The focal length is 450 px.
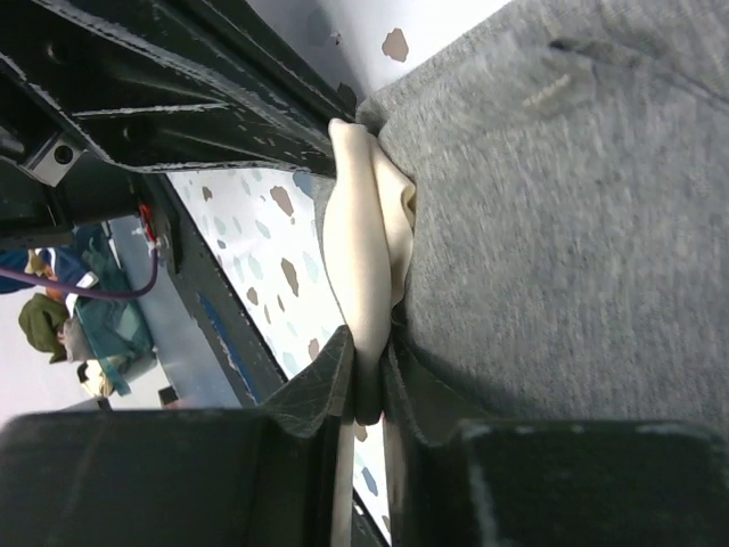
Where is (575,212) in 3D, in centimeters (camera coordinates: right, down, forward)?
(3.6, -1.2, 7.9)

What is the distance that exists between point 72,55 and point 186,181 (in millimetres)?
204

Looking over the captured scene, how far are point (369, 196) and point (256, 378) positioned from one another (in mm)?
243

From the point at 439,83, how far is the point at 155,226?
0.376 m

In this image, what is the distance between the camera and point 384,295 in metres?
0.115

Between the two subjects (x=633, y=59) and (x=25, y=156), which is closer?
(x=633, y=59)

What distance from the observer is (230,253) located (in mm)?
283

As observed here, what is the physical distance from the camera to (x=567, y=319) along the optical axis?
0.085 metres

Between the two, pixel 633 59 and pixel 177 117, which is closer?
pixel 633 59

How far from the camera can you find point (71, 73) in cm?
12.0

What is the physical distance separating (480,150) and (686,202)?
37mm

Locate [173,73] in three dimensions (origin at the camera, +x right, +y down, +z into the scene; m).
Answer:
(-0.051, -0.053, 0.113)

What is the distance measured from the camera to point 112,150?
138mm

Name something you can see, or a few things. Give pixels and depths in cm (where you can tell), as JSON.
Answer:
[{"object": "grey cloth", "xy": [568, 205], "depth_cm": 7.9}, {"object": "cream band", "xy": [363, 250]}]

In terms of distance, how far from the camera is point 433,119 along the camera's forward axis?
0.093 metres

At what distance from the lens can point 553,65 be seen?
0.233 ft

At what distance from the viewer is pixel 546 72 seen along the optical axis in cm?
7.2

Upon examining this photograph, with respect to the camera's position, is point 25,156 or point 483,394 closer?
point 483,394
